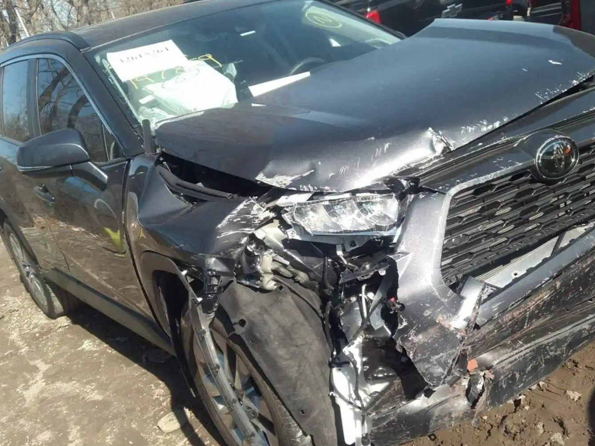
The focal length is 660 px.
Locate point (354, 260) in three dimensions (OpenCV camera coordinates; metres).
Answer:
(0.18, 0.12, 2.10)

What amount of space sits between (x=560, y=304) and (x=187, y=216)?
1.36 m

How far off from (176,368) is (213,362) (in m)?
1.63

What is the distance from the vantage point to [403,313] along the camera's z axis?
1.99 meters

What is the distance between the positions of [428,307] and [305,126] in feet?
2.62

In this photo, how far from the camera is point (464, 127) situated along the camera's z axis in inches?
86.5

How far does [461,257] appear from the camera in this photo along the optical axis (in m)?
2.11

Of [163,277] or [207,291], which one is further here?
[163,277]

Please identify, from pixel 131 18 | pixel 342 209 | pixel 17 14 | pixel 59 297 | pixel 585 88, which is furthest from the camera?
pixel 17 14

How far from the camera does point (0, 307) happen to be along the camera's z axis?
19.3 ft

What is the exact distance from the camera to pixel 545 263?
2.19 meters

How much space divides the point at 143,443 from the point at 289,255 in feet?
5.66

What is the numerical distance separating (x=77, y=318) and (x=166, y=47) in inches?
105

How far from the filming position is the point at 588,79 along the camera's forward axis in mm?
2565

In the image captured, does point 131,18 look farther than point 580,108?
Yes

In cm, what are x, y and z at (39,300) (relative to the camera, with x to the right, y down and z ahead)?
(-201, 61, 529)

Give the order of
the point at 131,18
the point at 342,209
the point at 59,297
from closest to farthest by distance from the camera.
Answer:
the point at 342,209
the point at 131,18
the point at 59,297

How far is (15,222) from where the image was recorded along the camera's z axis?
4.69m

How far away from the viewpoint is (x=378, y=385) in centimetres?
214

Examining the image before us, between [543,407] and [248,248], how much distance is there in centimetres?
147

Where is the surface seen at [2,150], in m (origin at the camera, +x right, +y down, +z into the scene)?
(-1.91, -0.47, 4.45)

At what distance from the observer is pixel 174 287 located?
2.75m

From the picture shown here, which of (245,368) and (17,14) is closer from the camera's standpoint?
(245,368)
